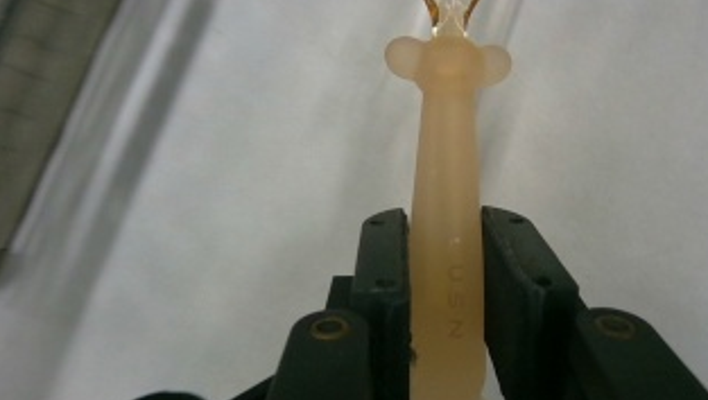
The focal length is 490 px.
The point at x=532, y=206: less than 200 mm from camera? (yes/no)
yes
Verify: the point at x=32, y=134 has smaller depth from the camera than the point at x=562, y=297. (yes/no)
no
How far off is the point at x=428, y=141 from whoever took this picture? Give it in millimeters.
88 mm
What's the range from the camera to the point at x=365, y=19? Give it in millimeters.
142 mm
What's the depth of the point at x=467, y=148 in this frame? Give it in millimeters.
86 mm
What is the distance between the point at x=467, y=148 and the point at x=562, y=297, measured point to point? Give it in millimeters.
32 mm
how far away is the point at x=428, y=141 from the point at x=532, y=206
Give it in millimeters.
55 mm
